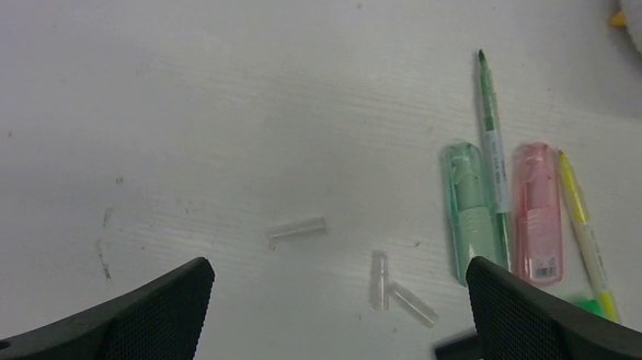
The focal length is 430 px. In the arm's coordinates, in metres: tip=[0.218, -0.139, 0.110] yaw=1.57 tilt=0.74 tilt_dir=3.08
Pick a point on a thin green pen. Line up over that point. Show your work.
Thin green pen: at (490, 120)
Going straight down, the gripper lands at: (331, 242)
Offset right in the picture: about 0.091 m
Offset up in the picture: about 0.071 m
Picture right, in the arm's axes = (cos(yaw), sin(yaw)) = (cos(1.57), sin(1.57)) = (0.001, 1.000)
Picture up, in the arm's axes = (-sin(yaw), cos(yaw)) = (-1.000, 0.001)
Move = offset right * picture right + offset up * picture up = 0.091 * (0.001, 1.000) + 0.071 * (-1.000, 0.001) = (-0.071, 0.091) m
Target = tip + move = (0.218, -0.139) + (-0.071, 0.091) = (0.147, -0.048) m
Length of the move = sqrt((-0.071)^2 + 0.091^2) = 0.115 m
Lined up already (within 0.02 m)? 0.115 >= 0.02, so no
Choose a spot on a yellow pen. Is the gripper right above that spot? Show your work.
Yellow pen: at (575, 205)
Going straight down, the gripper lands at: (331, 242)
Offset right in the picture: about 0.147 m
Offset up in the picture: about 0.023 m
Picture right, in the arm's axes = (cos(yaw), sin(yaw)) = (cos(1.57), sin(1.57)) = (0.001, 1.000)
Picture up, in the arm's axes = (-sin(yaw), cos(yaw)) = (-1.000, 0.001)
Move = offset right * picture right + offset up * picture up = 0.147 * (0.001, 1.000) + 0.023 * (-1.000, 0.001) = (-0.023, 0.147) m
Target = tip + move = (0.218, -0.139) + (-0.023, 0.147) = (0.195, 0.008) m
Length of the move = sqrt((-0.023)^2 + 0.147^2) = 0.149 m
Lined up (within 0.02 m)? 0.149 >= 0.02, so no
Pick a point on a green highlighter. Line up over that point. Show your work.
Green highlighter: at (471, 208)
Going straight down, the gripper lands at: (331, 242)
Offset right in the picture: about 0.080 m
Offset up in the picture: about 0.021 m
Picture right, in the arm's axes = (cos(yaw), sin(yaw)) = (cos(1.57), sin(1.57)) = (0.001, 1.000)
Picture up, in the arm's axes = (-sin(yaw), cos(yaw)) = (-1.000, 0.001)
Move = offset right * picture right + offset up * picture up = 0.080 * (0.001, 1.000) + 0.021 * (-1.000, 0.001) = (-0.021, 0.080) m
Target = tip + move = (0.218, -0.139) + (-0.021, 0.080) = (0.197, -0.059) m
Length of the move = sqrt((-0.021)^2 + 0.080^2) = 0.083 m
Lined up already (within 0.02 m)? 0.083 >= 0.02, so no
